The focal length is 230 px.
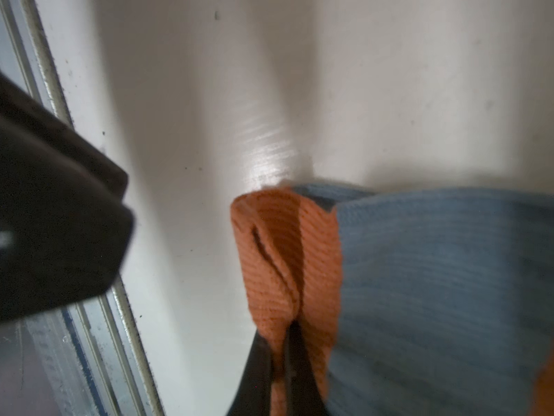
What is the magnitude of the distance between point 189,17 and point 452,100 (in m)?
0.091

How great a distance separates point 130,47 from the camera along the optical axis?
0.098 m

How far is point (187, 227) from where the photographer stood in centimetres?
10.9

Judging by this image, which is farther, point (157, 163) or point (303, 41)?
point (157, 163)

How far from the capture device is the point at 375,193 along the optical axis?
0.075m

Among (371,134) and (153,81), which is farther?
(153,81)

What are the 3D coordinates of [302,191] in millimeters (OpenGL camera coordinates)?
(9, 5, -83)

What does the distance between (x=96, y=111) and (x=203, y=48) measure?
7.1 centimetres

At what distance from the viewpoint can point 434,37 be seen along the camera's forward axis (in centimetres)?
6.0

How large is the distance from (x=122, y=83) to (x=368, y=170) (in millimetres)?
112

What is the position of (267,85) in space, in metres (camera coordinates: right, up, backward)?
(-0.003, 0.040, -0.080)

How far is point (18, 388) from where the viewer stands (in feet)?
0.788

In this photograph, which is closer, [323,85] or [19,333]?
[323,85]

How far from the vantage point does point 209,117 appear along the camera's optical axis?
91 mm

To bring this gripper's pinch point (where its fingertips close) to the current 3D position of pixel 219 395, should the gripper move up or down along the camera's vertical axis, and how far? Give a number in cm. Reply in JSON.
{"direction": "down", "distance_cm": 4.8}

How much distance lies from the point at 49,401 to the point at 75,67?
0.900 ft

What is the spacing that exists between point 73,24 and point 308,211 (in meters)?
0.138

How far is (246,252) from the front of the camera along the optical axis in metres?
0.082

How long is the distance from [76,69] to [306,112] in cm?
12.0

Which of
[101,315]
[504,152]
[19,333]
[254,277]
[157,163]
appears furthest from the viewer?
[19,333]

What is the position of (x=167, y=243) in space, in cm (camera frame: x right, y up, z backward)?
(-5.5, -1.7, -11.7)

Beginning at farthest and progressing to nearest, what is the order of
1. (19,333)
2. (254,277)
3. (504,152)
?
(19,333) → (254,277) → (504,152)

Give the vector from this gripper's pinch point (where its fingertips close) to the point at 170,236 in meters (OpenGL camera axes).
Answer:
(-0.051, 0.035, -0.020)

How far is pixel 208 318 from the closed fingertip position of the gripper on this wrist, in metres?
0.041

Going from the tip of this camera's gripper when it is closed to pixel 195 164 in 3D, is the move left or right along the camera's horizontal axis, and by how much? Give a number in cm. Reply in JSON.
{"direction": "left", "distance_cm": 3.4}

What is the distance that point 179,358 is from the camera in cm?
13.6

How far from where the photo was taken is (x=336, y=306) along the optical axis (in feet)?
0.263
